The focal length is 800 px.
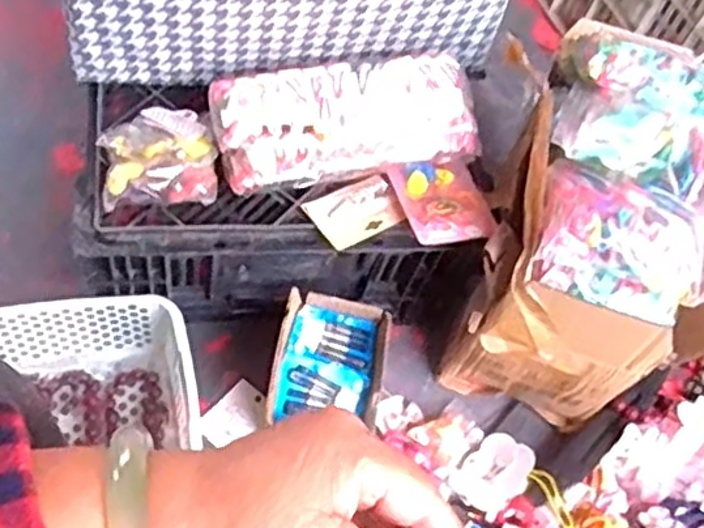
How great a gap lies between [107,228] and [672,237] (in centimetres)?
47.1

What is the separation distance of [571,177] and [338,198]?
20.7 cm

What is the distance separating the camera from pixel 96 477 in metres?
0.266

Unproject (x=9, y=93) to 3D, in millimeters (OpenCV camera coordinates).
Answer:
(-418, -208, 966)

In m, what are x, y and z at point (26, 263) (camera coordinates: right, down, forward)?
(-0.356, -0.001, 0.864)

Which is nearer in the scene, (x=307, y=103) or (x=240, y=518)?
(x=240, y=518)

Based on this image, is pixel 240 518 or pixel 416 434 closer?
pixel 240 518

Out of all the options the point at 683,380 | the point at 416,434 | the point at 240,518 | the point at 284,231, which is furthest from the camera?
the point at 683,380

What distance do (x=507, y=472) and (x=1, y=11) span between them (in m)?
0.836

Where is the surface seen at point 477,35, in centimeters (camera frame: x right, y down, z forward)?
(12.0, -21.9, 78.0)

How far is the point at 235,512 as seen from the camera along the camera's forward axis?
0.835 ft

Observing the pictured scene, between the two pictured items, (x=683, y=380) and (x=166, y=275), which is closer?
(x=166, y=275)

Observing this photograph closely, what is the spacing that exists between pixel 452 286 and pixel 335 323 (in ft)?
0.588

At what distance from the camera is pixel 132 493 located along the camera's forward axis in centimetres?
26.6

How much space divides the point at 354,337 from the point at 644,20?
0.584m

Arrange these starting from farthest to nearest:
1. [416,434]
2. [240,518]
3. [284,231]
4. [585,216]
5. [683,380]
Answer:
[683,380] → [416,434] → [284,231] → [585,216] → [240,518]

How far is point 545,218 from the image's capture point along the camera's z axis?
649mm

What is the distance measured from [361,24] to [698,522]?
1.969ft

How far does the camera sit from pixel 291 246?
0.728 m

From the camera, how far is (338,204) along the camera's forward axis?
73.8 cm

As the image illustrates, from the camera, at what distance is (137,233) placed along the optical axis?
2.302 feet

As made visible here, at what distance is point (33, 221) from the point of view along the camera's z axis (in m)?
0.887

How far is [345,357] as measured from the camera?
760mm
